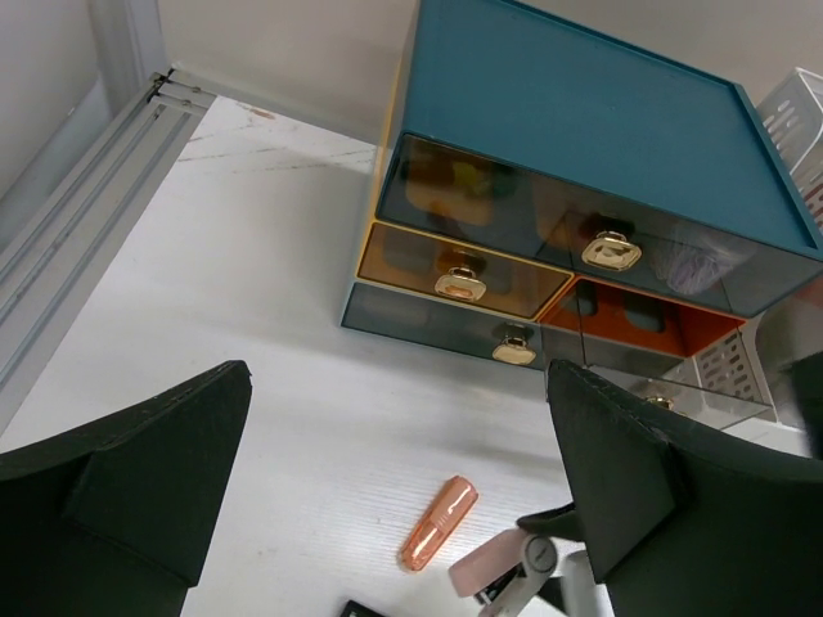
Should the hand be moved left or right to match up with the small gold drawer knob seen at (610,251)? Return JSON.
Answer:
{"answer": "right"}
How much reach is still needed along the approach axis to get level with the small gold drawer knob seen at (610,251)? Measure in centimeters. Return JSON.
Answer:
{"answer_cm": 17.4}
